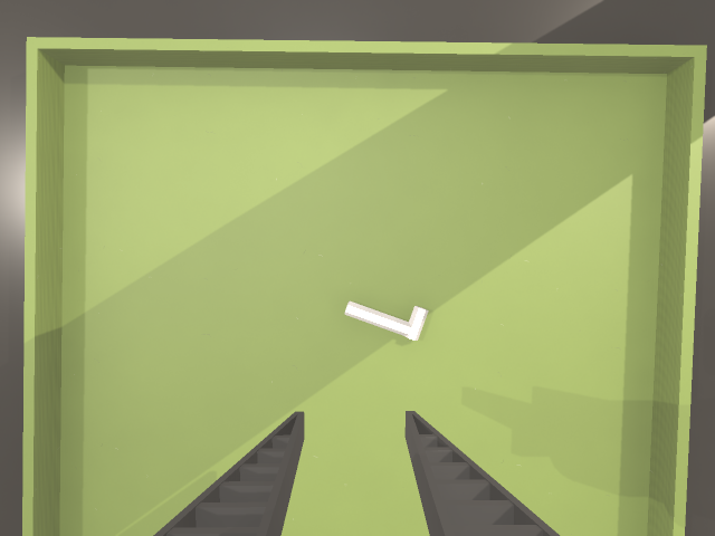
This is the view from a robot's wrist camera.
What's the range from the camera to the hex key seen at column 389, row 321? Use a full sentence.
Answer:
The z-distance from the camera to the hex key seen at column 389, row 321 is 204 millimeters.
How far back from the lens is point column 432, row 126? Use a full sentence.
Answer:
The camera sees point column 432, row 126 at a depth of 208 millimeters.
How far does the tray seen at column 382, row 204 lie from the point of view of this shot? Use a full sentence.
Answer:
By my estimate, the tray seen at column 382, row 204 is 209 millimeters from the camera.
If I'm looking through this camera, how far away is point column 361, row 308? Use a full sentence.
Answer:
The estimated depth of point column 361, row 308 from the camera is 205 millimeters.
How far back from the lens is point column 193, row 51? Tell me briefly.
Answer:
Point column 193, row 51 sits 194 millimeters from the camera.
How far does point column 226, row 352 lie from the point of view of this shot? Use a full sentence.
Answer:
From the viewpoint of this photo, point column 226, row 352 is 213 millimeters away.
